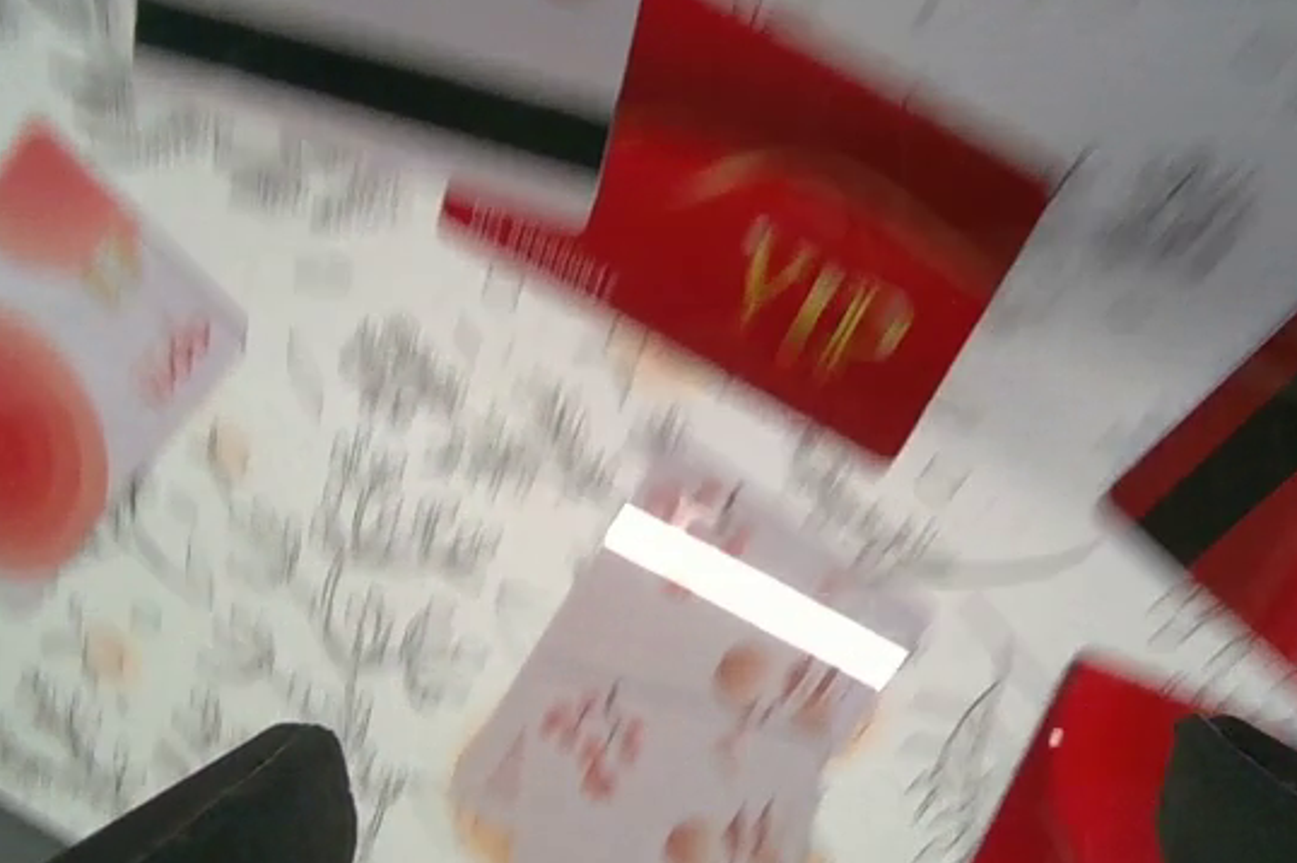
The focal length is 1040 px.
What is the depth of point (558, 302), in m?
0.17
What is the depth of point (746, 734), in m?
0.18
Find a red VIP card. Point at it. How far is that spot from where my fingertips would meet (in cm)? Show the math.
Where the fingertips would meet: at (765, 777), depth ≈ 9.5 cm
Red VIP card: at (806, 230), depth ≈ 16.1 cm
Ahead = object depth - fingertip depth = 16.1 - 9.5 = 6.6 cm
Right of the fingertips ≈ 0.8 cm
Down from the fingertips ≈ -6.2 cm
Distance = √(ahead² + right² + down²) = √(6.6² + 0.8² + (-6.2)²) = 9.1 cm
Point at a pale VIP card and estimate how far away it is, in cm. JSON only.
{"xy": [61, 341], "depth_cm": 19.1}
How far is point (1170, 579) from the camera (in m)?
0.16
